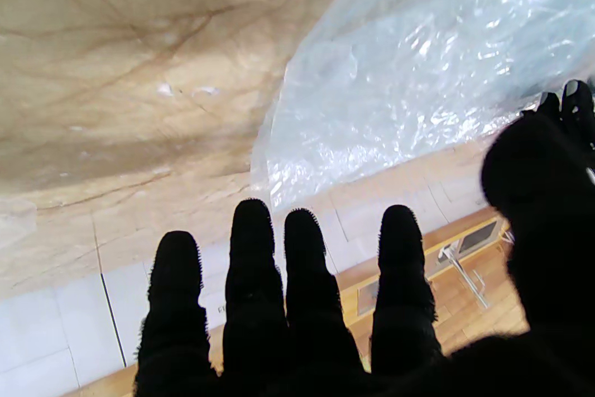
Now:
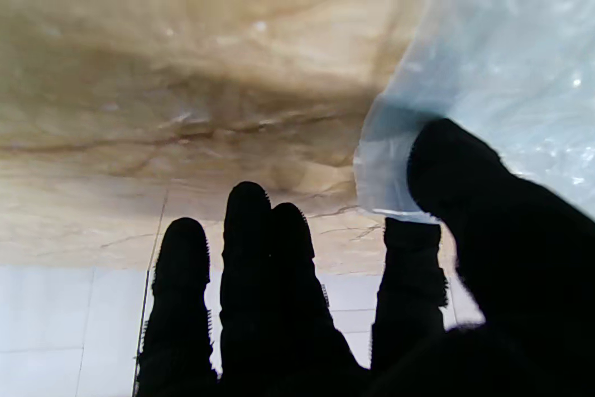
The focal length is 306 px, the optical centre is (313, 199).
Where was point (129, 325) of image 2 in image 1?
[99, 320]
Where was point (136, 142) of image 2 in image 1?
[131, 187]
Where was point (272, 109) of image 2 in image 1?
[197, 160]
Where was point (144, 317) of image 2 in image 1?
[111, 309]
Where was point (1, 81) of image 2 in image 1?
[78, 179]
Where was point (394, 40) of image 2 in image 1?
[239, 134]
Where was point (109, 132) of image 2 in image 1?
[119, 186]
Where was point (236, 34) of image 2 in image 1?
[183, 145]
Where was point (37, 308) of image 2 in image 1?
[14, 332]
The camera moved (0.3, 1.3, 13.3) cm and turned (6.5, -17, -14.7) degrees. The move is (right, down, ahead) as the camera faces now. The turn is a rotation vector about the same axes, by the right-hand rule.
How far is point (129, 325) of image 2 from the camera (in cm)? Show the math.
In image 1: (99, 320)
Lens distortion: small
Without the rotation = (99, 320) rotated by (-6.5, 17, 14.7) degrees = (184, 298)
Parallax in x = 184 - 129 = 55 px
Pixels from centre = 184 - 313 = -129 px
Depth = (focal length * move right - pixels from centre * move ahead) / parallax = (306 * 0.3 - (-129) * 13.3) / 55 = (91.8 - (-1715.7)) / 55 = 1807.5 / 55 = 32.9 cm
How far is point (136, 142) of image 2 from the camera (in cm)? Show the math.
In image 1: (131, 187)
Lens distortion: small
Without the rotation = (131, 187) rotated by (-6.5, 17, 14.7) degrees = (241, 191)
Parallax in x = 241 - 136 = 105 px
Pixels from centre = 241 - 313 = -72 px
Depth = (focal length * move right - pixels from centre * move ahead) / parallax = (306 * 0.3 - (-72) * 13.3) / 105 = (91.8 - (-957.6)) / 105 = 1049.4 / 105 = 10.0 cm
